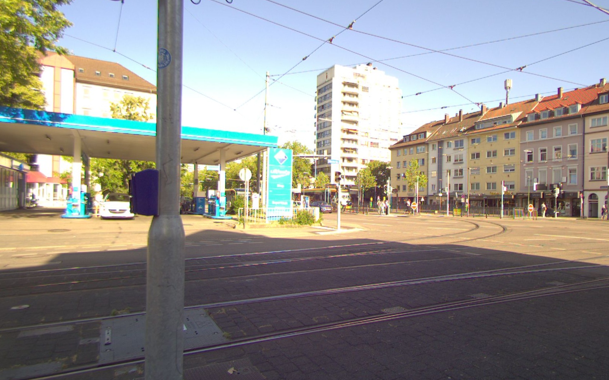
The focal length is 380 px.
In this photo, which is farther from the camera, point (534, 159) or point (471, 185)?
point (471, 185)

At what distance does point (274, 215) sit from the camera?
64.3 ft

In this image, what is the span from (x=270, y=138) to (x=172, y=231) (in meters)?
10.6

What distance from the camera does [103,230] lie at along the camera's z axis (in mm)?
15457

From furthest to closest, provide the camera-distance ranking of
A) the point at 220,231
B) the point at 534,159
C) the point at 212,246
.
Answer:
the point at 534,159, the point at 220,231, the point at 212,246

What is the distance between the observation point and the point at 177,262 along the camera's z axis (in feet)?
26.1

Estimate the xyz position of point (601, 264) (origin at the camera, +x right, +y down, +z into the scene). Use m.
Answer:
(6.63, 1.59, 7.95)

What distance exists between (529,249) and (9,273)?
12.0m

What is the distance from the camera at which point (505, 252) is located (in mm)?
9595

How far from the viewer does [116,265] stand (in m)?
7.53

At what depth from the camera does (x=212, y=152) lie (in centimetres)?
3109

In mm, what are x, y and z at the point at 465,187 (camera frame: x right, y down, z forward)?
(30992, -407, 70444)

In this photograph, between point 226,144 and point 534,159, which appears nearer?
point 226,144

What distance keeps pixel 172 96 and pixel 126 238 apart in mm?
13405

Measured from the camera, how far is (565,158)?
54284 mm

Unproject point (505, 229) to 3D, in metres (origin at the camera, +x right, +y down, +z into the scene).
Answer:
(9.70, 1.82, 17.54)

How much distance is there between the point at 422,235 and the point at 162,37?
14.0 meters

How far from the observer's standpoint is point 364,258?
8513mm

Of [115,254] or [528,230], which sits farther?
[528,230]

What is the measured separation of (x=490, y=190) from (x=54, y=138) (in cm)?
6212

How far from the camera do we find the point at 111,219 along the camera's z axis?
20.2 m

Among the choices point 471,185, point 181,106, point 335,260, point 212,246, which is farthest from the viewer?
point 471,185

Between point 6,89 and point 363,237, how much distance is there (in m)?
49.8
